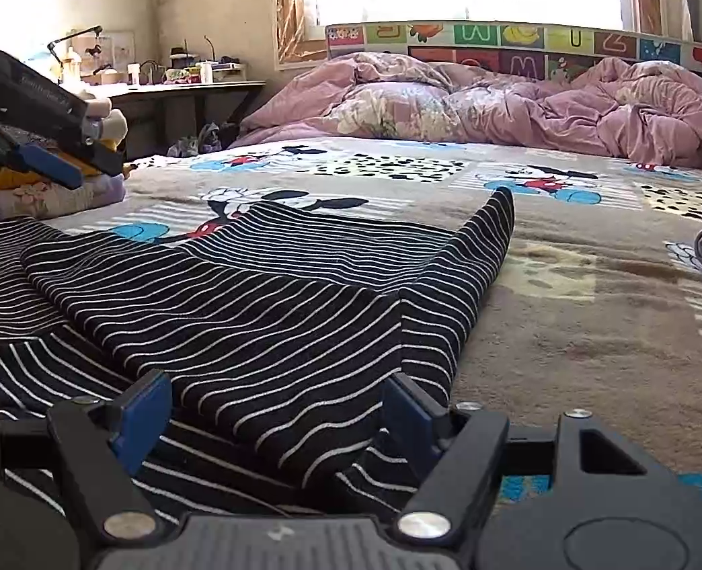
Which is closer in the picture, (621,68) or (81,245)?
(81,245)

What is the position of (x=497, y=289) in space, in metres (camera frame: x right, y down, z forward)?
(0.109, 0.004, 0.360)

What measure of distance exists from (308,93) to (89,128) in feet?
5.064

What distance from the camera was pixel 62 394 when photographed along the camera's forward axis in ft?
0.676

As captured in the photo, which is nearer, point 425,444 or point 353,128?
point 425,444

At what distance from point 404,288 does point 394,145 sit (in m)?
1.016

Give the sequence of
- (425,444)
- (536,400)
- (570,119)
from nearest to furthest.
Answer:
(425,444) < (536,400) < (570,119)

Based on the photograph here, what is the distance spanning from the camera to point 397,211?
0.553 metres

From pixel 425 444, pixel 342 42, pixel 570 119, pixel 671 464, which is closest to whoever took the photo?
pixel 425 444

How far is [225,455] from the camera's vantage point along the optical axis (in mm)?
174

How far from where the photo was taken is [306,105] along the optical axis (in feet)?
5.438

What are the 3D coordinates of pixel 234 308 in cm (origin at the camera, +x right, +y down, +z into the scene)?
(-6.6, 1.3, 27.9)

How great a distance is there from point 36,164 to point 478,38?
5.604ft

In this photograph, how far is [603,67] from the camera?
1.392m

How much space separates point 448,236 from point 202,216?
0.281 meters

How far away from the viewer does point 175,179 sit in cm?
78.2

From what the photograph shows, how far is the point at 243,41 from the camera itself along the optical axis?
2.010 meters

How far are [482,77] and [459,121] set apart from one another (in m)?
0.314

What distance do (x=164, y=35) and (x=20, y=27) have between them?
32.54 inches

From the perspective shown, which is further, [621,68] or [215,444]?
[621,68]

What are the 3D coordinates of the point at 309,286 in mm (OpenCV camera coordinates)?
(-24, 1, 295)

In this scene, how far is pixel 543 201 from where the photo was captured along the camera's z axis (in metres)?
0.618

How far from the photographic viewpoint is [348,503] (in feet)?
0.499
